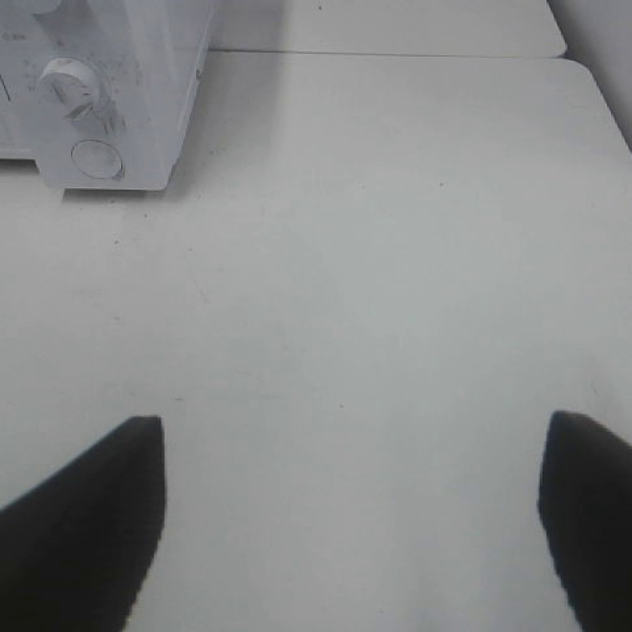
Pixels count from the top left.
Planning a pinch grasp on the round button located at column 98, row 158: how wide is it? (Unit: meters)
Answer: 0.034 m.
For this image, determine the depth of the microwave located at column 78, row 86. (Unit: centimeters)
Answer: 42.8 cm.
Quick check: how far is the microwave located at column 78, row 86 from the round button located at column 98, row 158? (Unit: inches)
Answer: 2.8 in.
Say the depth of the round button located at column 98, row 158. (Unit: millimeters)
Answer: 489 mm.
